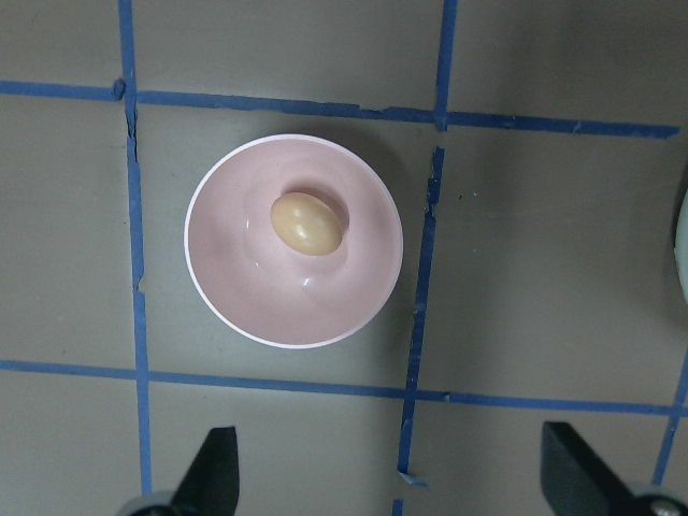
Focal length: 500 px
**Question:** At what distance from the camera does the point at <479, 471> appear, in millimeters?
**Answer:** around 399 mm

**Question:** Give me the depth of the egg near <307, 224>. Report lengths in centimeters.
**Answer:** around 33.6 cm

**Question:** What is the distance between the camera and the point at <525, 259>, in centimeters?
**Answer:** around 35.9 cm

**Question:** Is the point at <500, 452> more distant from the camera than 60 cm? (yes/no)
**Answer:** no

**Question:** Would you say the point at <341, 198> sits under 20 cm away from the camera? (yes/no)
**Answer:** no

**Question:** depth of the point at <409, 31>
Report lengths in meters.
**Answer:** around 0.323 m

